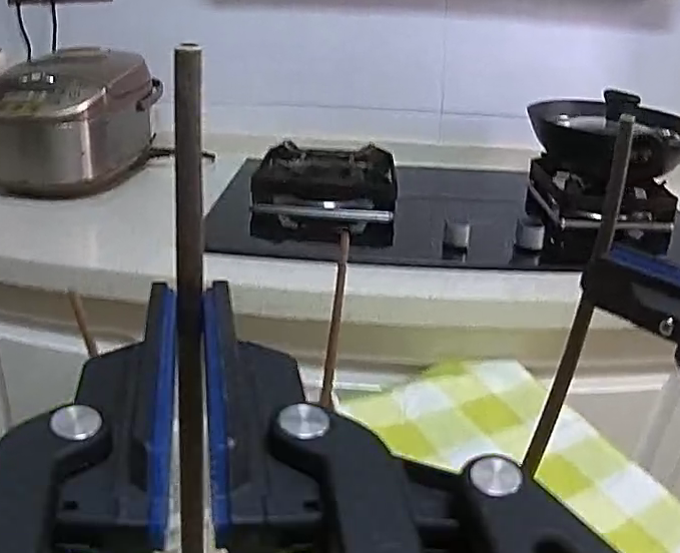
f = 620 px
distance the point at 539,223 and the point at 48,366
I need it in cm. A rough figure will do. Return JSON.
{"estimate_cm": 69}

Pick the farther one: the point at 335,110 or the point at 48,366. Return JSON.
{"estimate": "point at 335,110"}

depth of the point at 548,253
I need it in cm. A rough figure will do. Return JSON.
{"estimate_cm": 80}

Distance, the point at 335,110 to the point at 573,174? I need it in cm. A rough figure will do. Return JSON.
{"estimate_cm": 51}

